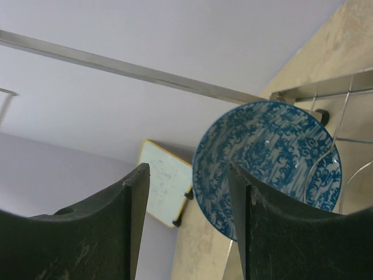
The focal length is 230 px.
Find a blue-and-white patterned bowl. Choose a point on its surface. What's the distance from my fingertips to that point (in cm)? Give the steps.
Where the fingertips would meet: pixel (188, 167), depth ≈ 15.0 cm
Blue-and-white patterned bowl: pixel (274, 157), depth ≈ 22.4 cm
Ahead = object depth − fingertip depth = 22.4 − 15.0 = 7.4 cm
Right of the fingertips ≈ 8.3 cm
Down from the fingertips ≈ -0.1 cm
Straight-line distance = √(ahead² + right² + down²) = √(7.4² + 8.3² + (-0.1)²) = 11.1 cm
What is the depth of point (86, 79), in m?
0.52
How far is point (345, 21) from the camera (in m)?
0.27
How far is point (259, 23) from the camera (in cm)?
32.8
